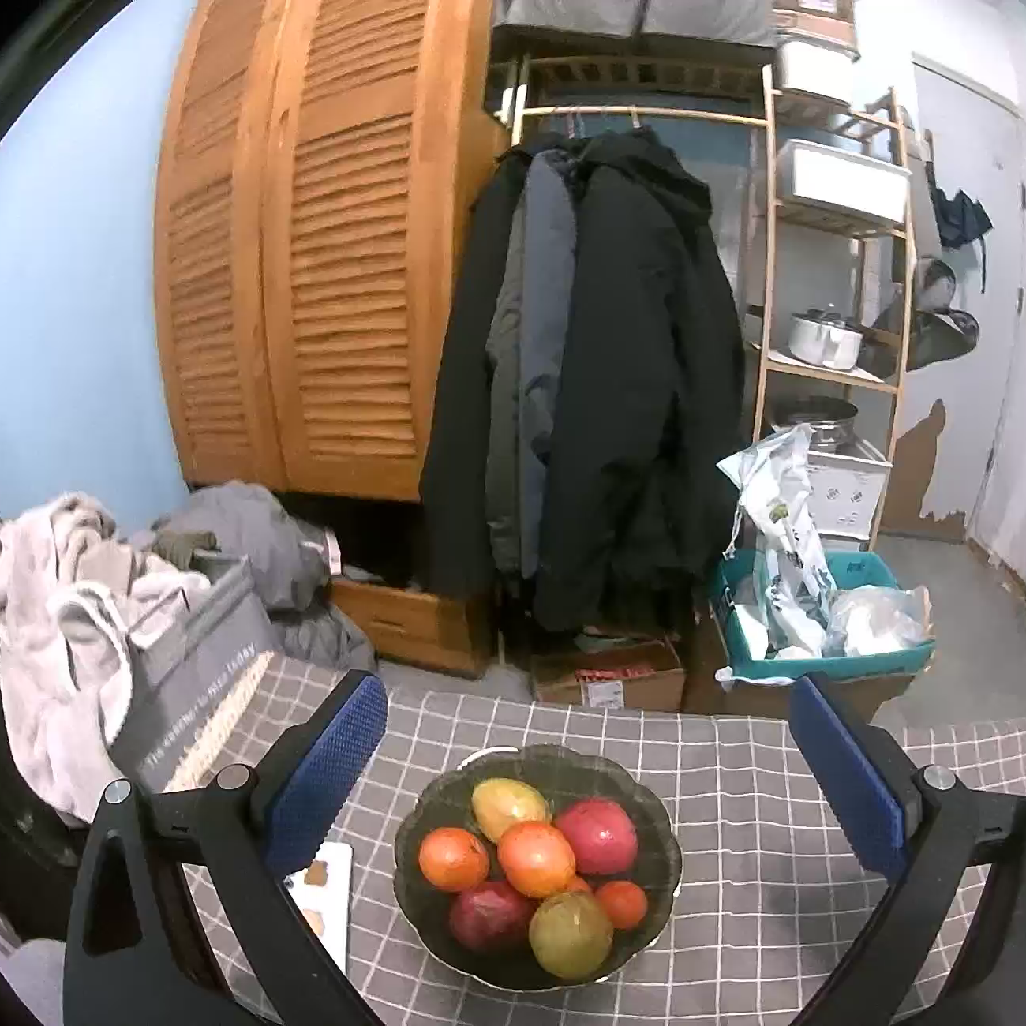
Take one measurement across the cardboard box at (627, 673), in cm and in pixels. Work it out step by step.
True size ≈ 29.5 cm
Endpoints: (530, 667), (684, 677)
Apparent size = √((684 − 530)² + (677 − 667)²) = 154 px
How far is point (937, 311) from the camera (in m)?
0.703
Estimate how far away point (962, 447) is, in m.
1.470
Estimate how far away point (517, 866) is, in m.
0.288
